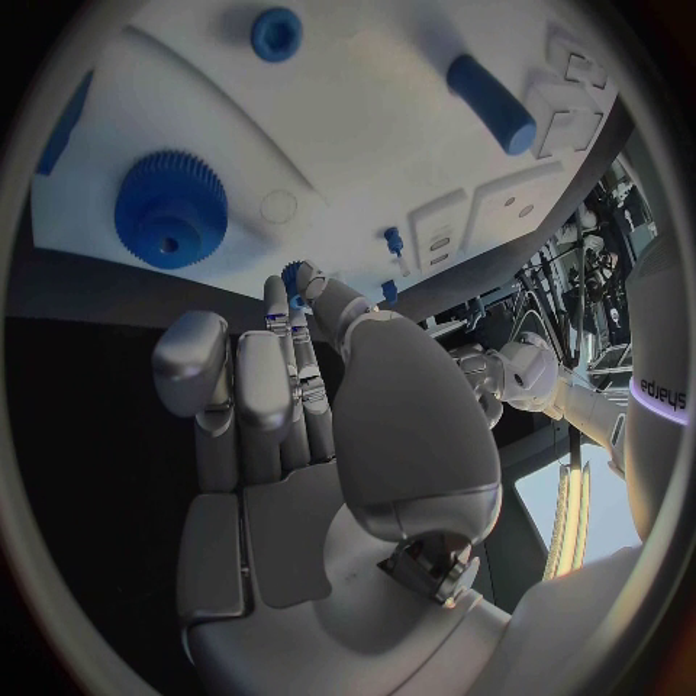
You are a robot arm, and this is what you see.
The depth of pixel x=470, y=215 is 154 mm.
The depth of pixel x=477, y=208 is 137 mm.
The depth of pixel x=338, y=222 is 133 mm.
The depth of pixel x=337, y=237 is 148 mm.
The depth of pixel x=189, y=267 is 112 mm.
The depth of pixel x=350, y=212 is 127 mm.
